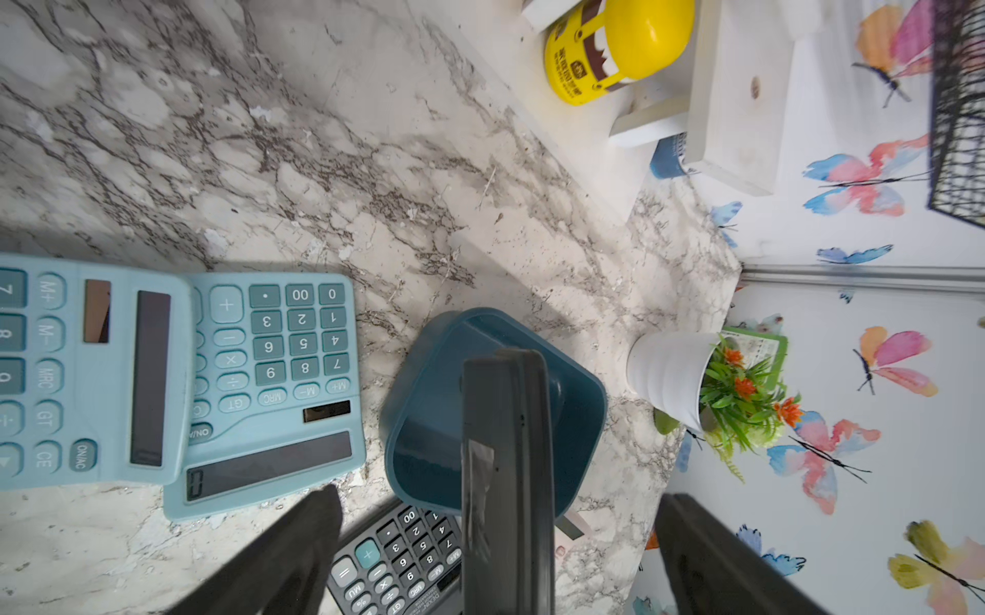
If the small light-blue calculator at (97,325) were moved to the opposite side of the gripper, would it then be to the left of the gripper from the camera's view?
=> No.
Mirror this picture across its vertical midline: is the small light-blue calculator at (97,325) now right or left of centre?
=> Right.
